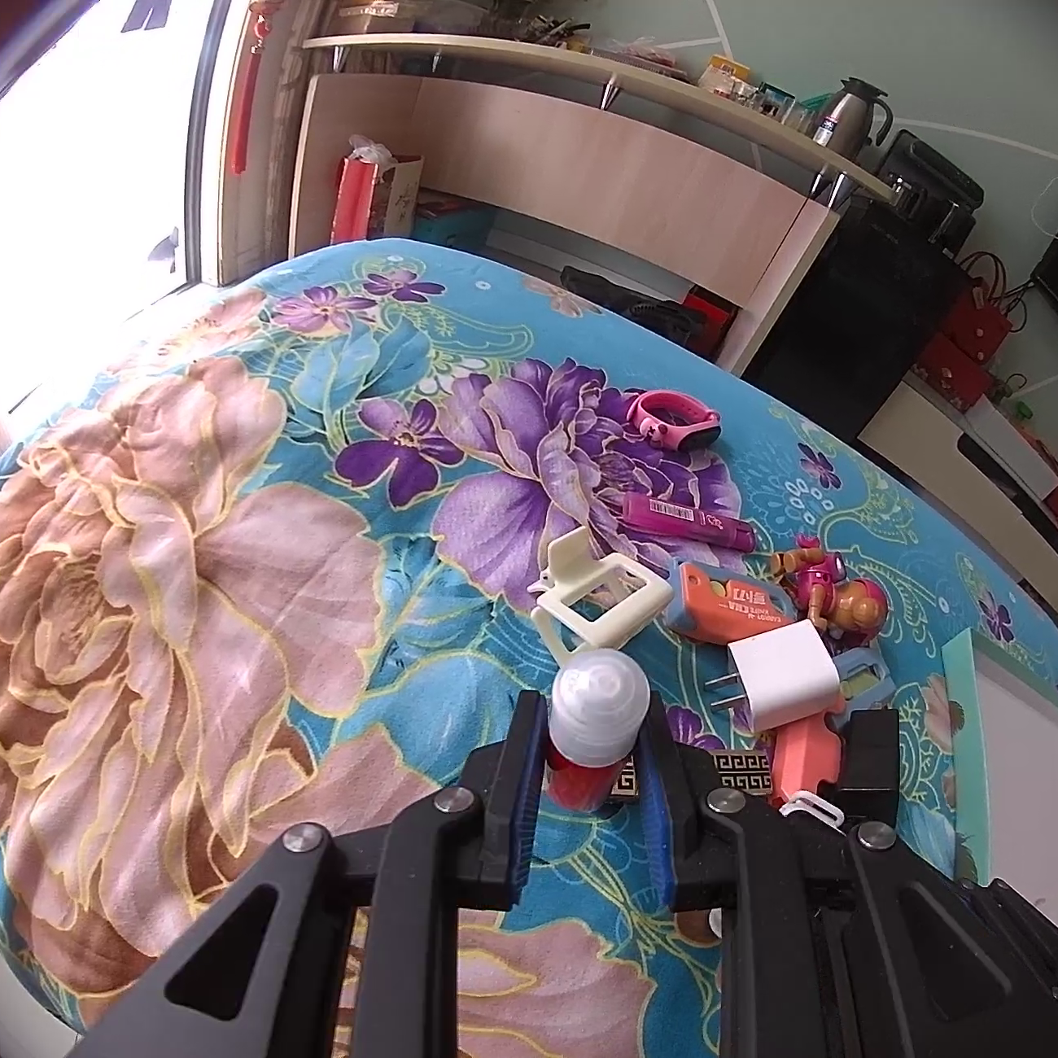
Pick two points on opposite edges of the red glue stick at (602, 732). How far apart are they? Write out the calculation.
Real size ≈ 1.7 cm
Opposite edges: (550, 715), (633, 743)
Size in the image = √((633 − 550)² + (743 − 715)²) = 88 px
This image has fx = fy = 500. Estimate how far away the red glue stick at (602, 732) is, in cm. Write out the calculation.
Distance = focal length × real size ÷ size in the image = 500 × 1.7 ÷ 88 = 9.7 cm
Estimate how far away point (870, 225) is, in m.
0.806
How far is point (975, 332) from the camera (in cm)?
102.3
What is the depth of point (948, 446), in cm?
113.1
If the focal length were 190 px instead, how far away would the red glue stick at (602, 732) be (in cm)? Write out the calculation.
Distance = focal length × real size ÷ size in the image = 190 × 1.7 ÷ 88 = 3.7 cm
